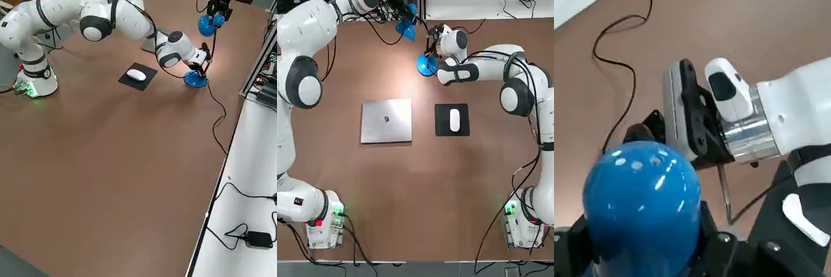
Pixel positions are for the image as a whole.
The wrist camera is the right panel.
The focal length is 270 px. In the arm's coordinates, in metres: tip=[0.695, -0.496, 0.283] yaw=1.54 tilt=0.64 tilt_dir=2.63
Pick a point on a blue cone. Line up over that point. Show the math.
Blue cone: pixel (642, 198)
Where the gripper would land: (650, 211)
Gap right in the image ~ -0.017 m
Gap up in the image ~ -0.002 m
Image right, in the arm's axes = (cos(yaw), sin(yaw)) = (cos(1.54), sin(1.54)) = (0.031, 1.000)
Image up, in the arm's axes = (-sin(yaw), cos(yaw)) = (-1.000, 0.031)
Move = gap right * image right + gap up * image up = -0.017 * (0.031, 1.000) + (-0.002) * (-1.000, 0.031) = (0.001, -0.017) m
New position = tip + move = (0.695, -0.496) + (0.001, -0.017) = (0.696, -0.513) m
Distance to move = sqrt(0.001**2 + (-0.017)**2) = 0.017 m
Lined up before the move (within 0.02 m)? 0.017 < 0.02, so yes
